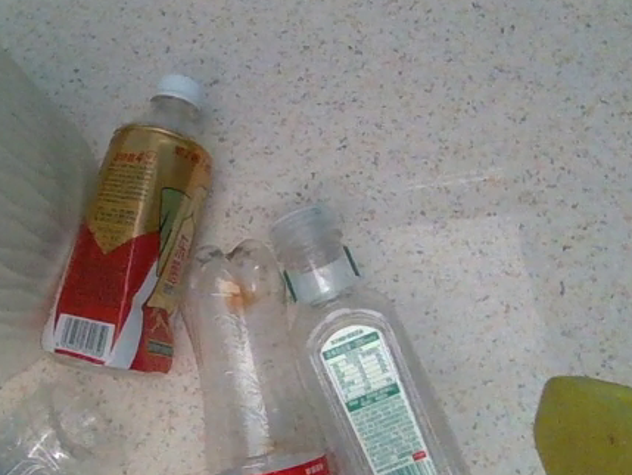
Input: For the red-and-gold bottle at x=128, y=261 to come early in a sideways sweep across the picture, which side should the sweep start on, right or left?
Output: Left.
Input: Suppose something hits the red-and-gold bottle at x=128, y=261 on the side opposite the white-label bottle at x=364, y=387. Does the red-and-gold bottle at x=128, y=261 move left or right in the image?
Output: Right.
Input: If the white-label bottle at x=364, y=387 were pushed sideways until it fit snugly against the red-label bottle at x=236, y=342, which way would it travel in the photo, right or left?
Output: Left.
